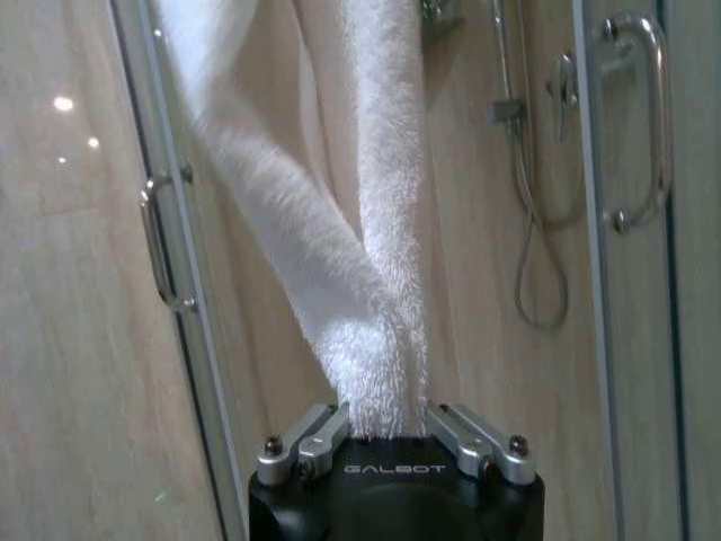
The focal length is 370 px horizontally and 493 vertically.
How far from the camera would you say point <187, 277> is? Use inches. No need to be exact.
21 inches.

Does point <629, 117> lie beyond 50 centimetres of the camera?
No.

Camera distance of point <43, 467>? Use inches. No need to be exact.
32 inches.

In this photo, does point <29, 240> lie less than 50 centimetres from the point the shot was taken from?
No.

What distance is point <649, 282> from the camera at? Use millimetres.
365 millimetres.

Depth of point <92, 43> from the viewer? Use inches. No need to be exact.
33 inches.

